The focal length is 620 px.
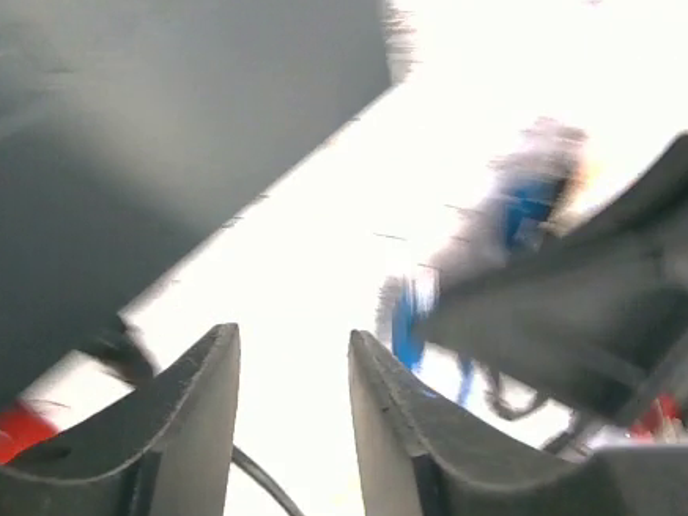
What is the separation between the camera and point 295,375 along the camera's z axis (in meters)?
0.215

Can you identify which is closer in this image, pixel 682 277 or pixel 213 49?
pixel 213 49

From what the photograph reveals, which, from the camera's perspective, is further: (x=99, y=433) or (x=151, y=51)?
(x=151, y=51)

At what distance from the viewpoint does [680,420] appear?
0.220 m

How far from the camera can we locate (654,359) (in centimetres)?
21.2

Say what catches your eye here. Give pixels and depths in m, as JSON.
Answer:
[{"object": "dark slab", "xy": [44, 90], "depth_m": 0.090}]

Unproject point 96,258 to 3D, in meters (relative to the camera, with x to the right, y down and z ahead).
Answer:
(-0.045, 0.000, 0.109)

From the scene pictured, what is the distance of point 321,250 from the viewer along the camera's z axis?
196 mm

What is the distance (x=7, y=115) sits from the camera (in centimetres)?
8.8

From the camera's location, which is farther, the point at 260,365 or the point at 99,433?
the point at 260,365

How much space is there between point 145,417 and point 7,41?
0.057 metres

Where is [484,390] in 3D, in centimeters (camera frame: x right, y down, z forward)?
(7.7, 7.3, 34.6)

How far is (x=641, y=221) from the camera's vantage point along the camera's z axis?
0.220 metres

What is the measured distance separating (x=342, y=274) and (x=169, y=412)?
12.4cm

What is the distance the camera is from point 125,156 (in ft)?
0.344

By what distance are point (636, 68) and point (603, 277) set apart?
15.3 centimetres

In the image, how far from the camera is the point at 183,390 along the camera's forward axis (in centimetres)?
9.8

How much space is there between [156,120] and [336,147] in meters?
0.080
